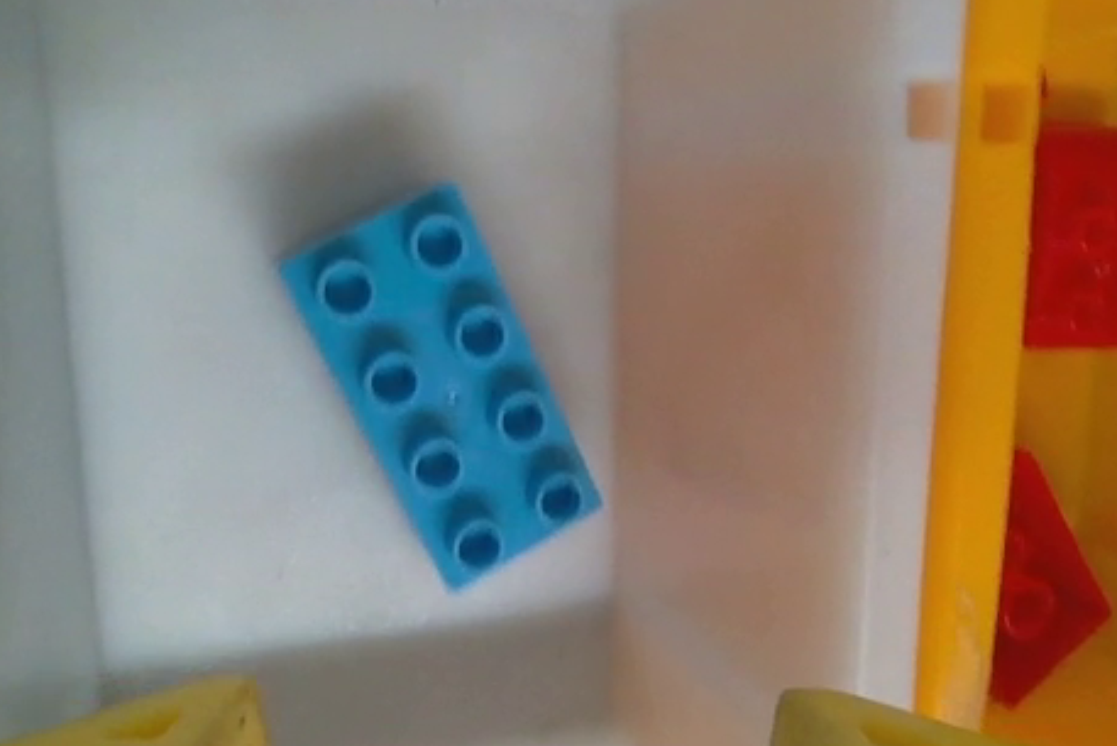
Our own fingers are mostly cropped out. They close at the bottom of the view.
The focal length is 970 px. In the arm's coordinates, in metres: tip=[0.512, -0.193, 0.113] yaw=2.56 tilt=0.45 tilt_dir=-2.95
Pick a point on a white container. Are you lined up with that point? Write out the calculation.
White container: pixel (98, 42)
Spot straight below the gripper: (365, 497)
Offset right in the image: about -0.041 m
Offset up in the image: about 0.078 m
Image right, in the arm's axes = (cos(yaw), sin(yaw)) = (cos(2.56), sin(2.56)) = (-0.836, 0.549)
Image up, in the arm's axes = (-sin(yaw), cos(yaw)) = (-0.549, -0.836)
Move = offset right * image right + offset up * image up = -0.041 * (-0.836, 0.549) + 0.078 * (-0.549, -0.836) = (-0.009, -0.088) m
Goal = tip + move = (0.512, -0.193) + (-0.009, -0.088) = (0.503, -0.281) m
Length of the move = sqrt((-0.009)^2 + (-0.088)^2) = 0.088 m
Lined up (within 0.02 m)? 0.088 >= 0.02, so no
